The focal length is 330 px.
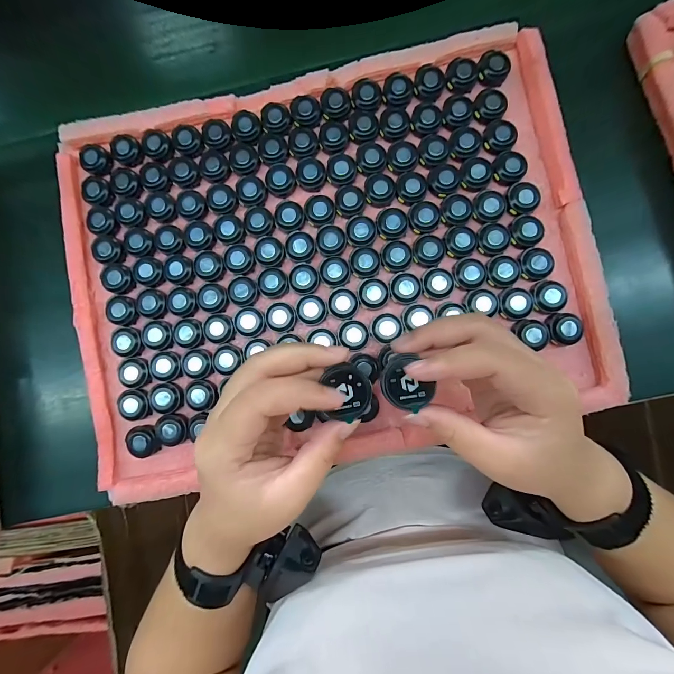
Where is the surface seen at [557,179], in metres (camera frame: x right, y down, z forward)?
(0.206, -0.147, 0.307)

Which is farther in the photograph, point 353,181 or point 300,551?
point 353,181

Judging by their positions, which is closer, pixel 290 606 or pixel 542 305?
pixel 290 606

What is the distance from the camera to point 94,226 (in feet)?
1.073

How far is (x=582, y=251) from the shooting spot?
299mm

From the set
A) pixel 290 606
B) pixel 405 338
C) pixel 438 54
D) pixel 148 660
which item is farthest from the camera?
pixel 438 54

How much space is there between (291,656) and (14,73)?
1.225 meters

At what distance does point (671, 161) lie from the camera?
0.318 meters

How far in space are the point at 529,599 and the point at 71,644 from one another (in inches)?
44.36

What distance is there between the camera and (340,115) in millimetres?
326

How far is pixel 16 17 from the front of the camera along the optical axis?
0.698m

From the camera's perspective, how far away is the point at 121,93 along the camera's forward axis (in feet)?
2.926

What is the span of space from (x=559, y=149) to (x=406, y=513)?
0.368 m

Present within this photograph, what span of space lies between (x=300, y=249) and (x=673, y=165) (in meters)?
0.368

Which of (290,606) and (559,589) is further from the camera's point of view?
(290,606)

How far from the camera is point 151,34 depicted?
2.746 feet

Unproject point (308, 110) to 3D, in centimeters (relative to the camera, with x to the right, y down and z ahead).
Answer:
(-2.8, -22.3, 32.2)

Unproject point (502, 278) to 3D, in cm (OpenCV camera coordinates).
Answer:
(15.2, -5.4, 30.0)

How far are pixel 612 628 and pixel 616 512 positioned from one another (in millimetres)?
62

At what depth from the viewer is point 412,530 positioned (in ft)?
0.971

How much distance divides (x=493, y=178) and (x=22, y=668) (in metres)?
1.254

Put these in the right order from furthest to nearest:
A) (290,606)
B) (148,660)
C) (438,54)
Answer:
(438,54) → (148,660) → (290,606)

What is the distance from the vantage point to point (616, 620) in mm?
183
